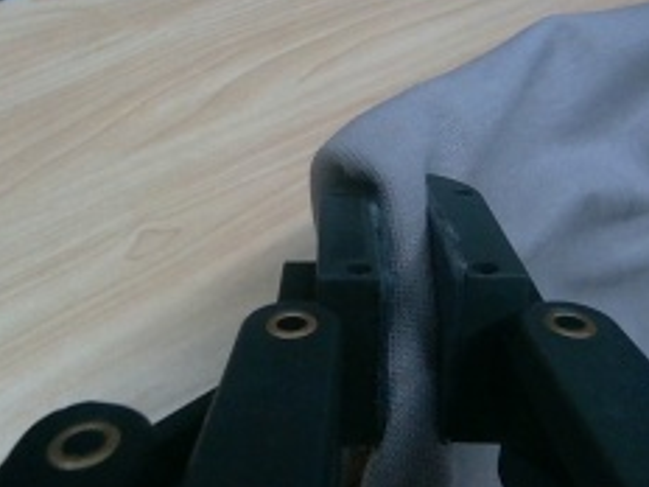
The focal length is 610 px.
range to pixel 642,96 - 15.7cm.
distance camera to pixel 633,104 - 15.6cm.
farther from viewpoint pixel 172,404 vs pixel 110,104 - Pixel 110,104.
